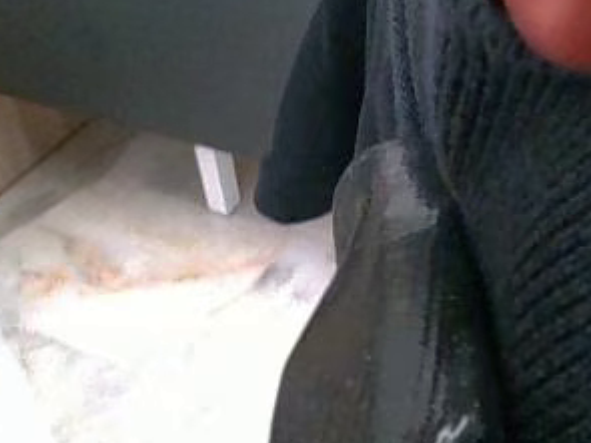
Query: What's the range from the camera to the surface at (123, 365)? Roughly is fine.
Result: 42 in.
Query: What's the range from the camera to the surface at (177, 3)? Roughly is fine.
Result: 35 in.
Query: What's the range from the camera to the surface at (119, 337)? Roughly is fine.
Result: 43 in.
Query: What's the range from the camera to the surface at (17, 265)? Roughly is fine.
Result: 48 in.
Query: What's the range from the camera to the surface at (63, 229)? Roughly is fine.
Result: 50 in.
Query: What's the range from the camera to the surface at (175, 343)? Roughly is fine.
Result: 43 in.
